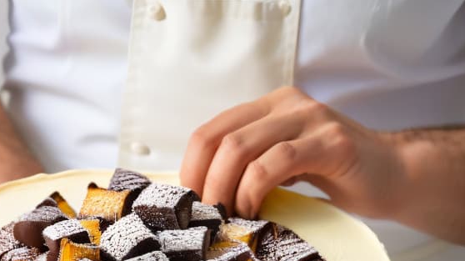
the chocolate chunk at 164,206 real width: 3cm
